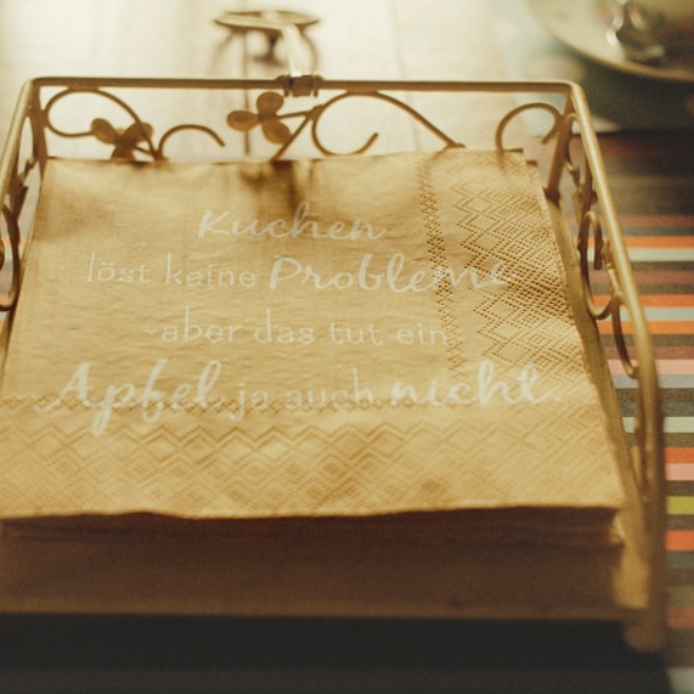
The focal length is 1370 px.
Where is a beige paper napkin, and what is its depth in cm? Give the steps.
Pixel: (297, 344)
Endpoints: (15, 344), (579, 349)
Size in pixels = √((579 - 15)² + (349 - 344)²) = 564 px
Real size ≈ 15.9 cm
Depth = focal length × real size / size in pixels = 1370 × 15.9 / 564 = 38.6 cm
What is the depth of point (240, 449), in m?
0.37
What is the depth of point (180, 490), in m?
0.36
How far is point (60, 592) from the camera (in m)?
0.35
